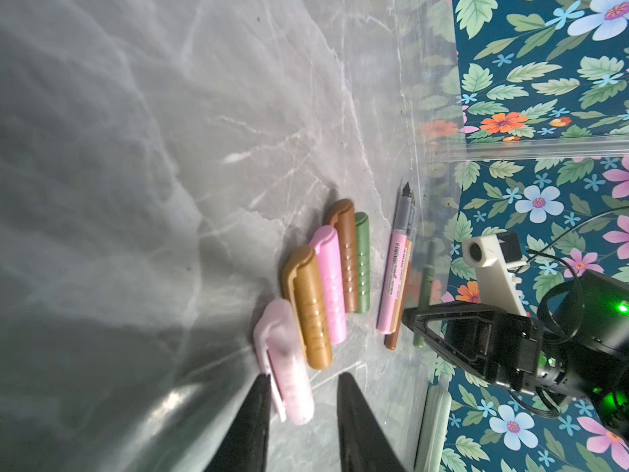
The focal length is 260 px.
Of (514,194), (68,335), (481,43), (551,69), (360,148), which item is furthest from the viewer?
(514,194)

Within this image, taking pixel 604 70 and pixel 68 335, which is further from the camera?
pixel 604 70

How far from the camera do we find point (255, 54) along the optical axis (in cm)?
8.6

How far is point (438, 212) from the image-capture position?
435mm

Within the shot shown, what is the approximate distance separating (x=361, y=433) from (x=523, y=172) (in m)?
0.831

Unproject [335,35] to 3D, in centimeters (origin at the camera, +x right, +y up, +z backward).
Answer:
(0.9, 8.7, -12.3)

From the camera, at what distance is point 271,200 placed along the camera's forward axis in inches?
3.91

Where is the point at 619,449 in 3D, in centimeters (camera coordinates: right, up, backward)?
(61.1, -39.9, -54.5)

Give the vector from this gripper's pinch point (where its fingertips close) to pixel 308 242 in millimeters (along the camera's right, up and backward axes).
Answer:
(0, 49, -31)

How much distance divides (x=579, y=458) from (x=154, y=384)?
2.888 ft

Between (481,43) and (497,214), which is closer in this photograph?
(481,43)

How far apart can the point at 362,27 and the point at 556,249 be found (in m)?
0.742

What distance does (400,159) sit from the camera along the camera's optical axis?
22.7 centimetres

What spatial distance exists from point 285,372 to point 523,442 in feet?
2.673

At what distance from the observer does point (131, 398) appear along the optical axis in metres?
0.064

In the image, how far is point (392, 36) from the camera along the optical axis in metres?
0.182

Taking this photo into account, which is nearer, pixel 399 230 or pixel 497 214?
pixel 399 230

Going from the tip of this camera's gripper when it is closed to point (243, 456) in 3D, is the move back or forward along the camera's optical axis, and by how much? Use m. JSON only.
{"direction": "back", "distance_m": 0.034}

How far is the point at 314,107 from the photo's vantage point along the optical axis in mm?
116

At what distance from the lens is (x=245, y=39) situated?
0.268 ft

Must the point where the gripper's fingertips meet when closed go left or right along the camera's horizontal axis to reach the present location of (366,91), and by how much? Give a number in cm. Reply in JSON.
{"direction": "right", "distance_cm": 3.4}

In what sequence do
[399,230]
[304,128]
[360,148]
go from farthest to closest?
[399,230], [360,148], [304,128]

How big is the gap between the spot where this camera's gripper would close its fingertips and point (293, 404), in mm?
25

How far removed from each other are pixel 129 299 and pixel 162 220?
0.063 ft

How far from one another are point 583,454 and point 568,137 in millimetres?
643

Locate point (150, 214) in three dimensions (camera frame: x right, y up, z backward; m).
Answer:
(-0.040, 0.005, -0.064)

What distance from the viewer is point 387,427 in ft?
0.225
